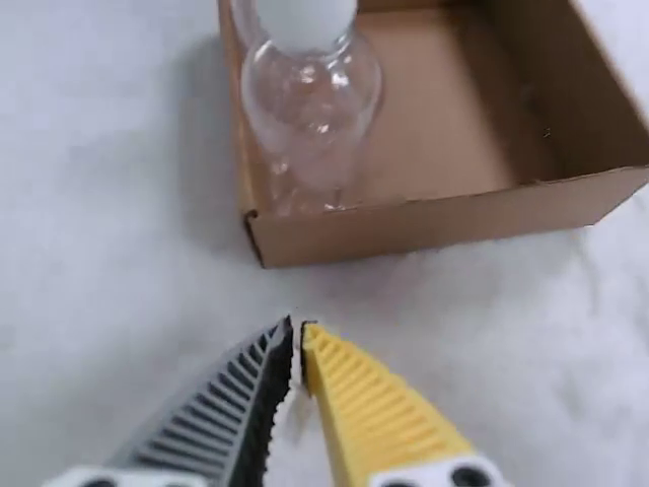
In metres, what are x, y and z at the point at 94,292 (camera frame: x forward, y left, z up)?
(0.176, 0.084, -0.020)

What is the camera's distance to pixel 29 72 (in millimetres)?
206

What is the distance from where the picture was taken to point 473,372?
175 mm

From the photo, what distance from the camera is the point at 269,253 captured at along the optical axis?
0.17 metres

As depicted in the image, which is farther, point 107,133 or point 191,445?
point 107,133

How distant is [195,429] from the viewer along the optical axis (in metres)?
0.09

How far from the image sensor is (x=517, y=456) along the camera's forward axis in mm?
168

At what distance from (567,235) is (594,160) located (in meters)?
0.03

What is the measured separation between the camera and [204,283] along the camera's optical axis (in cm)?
18.1

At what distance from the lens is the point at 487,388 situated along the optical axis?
17.4cm

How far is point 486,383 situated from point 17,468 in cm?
17.0

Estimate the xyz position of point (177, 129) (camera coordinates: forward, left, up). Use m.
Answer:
(0.200, 0.060, 0.048)

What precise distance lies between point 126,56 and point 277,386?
0.565ft

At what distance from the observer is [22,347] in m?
0.17

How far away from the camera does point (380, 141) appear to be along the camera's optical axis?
0.21m

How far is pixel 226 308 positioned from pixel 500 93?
0.17m

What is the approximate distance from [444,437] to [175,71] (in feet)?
0.62

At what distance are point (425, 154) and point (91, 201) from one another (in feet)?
0.48

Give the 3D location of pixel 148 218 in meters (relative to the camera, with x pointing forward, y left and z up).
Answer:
(0.187, 0.068, 0.009)

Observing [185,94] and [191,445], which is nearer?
[191,445]
